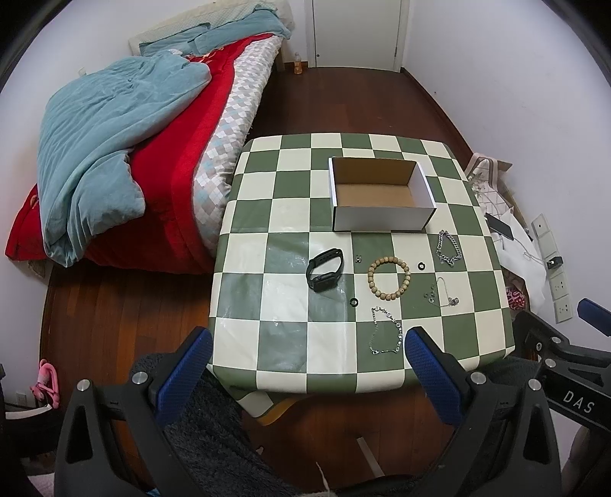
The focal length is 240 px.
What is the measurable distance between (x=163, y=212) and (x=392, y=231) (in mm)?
486

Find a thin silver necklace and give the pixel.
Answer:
(386,330)

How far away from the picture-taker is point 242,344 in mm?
328

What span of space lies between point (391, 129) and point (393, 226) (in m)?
1.14

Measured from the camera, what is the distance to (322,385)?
301mm

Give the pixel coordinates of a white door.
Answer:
(357, 34)

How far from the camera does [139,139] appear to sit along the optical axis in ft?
1.51

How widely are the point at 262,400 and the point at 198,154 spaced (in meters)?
0.53

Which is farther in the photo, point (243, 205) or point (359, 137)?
point (359, 137)

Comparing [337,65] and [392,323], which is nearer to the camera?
[392,323]

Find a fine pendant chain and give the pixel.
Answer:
(445, 292)

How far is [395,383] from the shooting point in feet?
0.97

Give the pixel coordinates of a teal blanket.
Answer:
[114,152]

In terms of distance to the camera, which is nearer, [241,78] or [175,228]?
[175,228]

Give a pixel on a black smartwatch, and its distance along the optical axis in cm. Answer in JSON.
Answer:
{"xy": [325, 269], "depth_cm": 37.4}

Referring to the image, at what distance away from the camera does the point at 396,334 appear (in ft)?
1.06

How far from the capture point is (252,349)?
32.5 centimetres

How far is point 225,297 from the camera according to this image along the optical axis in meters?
0.36

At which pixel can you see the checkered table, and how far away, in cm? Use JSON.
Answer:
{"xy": [267, 306], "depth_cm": 35.3}

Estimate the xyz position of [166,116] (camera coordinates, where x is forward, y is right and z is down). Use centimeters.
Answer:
(50.2, -41.5, -41.9)

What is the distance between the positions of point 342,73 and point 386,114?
2.612 ft

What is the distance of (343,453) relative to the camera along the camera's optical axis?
1.833 ft

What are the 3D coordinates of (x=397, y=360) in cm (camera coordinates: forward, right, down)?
(30.7, 13.3, 15.0)
